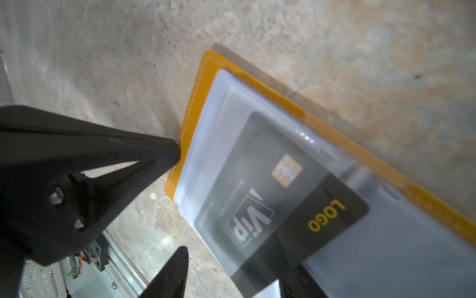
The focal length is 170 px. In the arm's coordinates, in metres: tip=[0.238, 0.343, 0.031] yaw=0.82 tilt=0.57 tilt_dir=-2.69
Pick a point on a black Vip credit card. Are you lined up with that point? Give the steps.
Black Vip credit card: at (278, 206)
Going straight down, the gripper lands at: (235, 247)
Error right in the image ≈ 0.022 m
Error up in the image ≈ 0.033 m
Image right, in the arm's axes = (cos(yaw), sin(yaw)) = (cos(0.82), sin(0.82)) = (0.682, 0.731)
Image up, in the arm's axes = (-sin(yaw), cos(yaw)) = (-0.731, 0.682)
Move = error right · image right + error up · image up = 0.022 · (0.682, 0.731) + 0.033 · (-0.731, 0.682) = (-0.009, 0.039) m
New position = tip + move = (0.238, 0.343) + (-0.009, 0.039) = (0.229, 0.382) m
Length of the move = √((-0.009)² + 0.039²) = 0.040 m
Lined up (within 0.02 m)? 0.040 ≥ 0.02, so no
